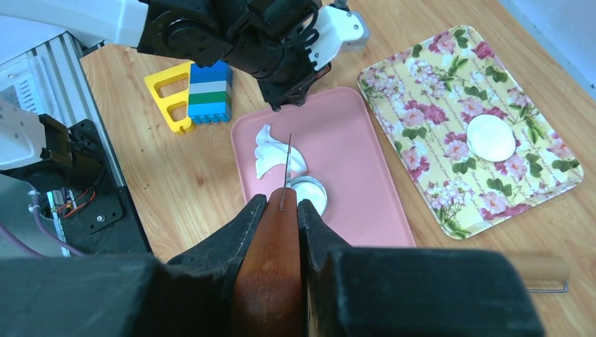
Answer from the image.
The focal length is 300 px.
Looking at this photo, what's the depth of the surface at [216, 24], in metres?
0.259m

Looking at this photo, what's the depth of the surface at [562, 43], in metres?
0.471m

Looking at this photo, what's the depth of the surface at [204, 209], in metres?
0.477m

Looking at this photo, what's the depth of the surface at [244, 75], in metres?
0.528m

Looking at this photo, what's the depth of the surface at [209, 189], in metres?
0.485m

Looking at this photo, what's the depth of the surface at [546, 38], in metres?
0.485m

